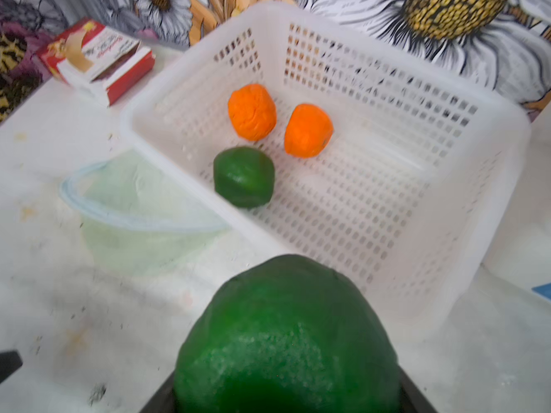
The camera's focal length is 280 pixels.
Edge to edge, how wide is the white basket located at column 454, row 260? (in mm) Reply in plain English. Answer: Close to 365 mm.
